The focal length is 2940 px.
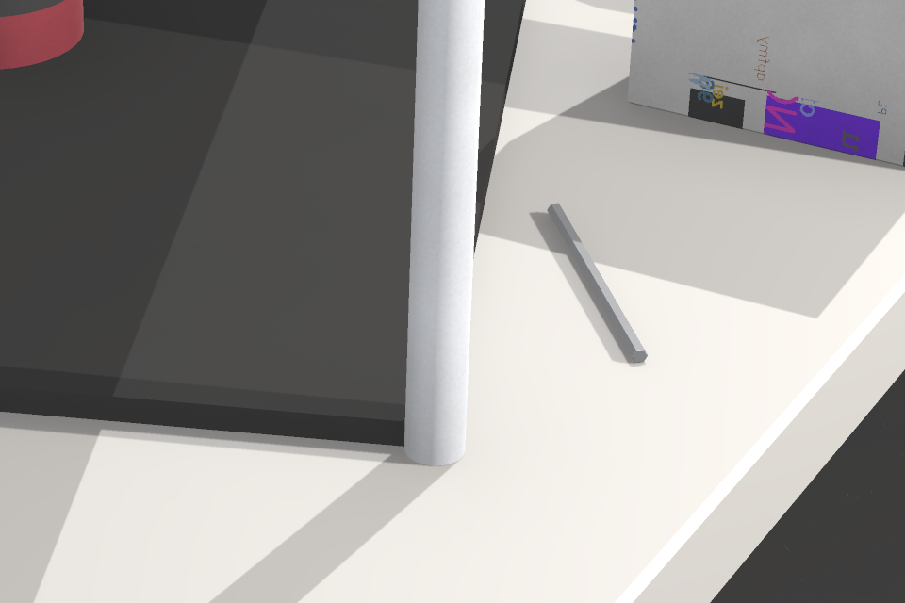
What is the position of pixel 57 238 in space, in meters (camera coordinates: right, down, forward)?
(-0.093, -0.015, 0.694)

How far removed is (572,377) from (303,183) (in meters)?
0.100

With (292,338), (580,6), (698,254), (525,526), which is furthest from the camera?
(580,6)

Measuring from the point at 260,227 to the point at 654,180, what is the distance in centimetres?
10.7

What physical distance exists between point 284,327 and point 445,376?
0.196 ft

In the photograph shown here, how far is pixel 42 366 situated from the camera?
2.114 ft

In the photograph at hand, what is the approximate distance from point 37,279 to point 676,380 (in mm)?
149

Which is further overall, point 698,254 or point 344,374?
point 698,254

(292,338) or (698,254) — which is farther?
(698,254)

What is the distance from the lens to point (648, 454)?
634mm

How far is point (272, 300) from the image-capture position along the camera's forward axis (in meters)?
0.673

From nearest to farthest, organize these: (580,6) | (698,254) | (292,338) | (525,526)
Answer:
1. (525,526)
2. (292,338)
3. (698,254)
4. (580,6)

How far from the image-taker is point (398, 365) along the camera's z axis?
2.133ft

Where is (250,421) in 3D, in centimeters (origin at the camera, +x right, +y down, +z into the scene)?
(-4.4, 2.6, 63.4)

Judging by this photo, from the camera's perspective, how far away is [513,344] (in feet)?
2.206

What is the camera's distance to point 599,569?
1.957ft

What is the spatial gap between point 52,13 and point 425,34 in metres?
0.219

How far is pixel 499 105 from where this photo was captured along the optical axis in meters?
0.764

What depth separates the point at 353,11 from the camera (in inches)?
31.95

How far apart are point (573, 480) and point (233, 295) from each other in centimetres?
9.9

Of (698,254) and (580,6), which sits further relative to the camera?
(580,6)

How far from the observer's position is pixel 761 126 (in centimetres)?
76.8

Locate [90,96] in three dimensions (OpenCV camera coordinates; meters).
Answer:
(-0.094, -0.053, 0.760)
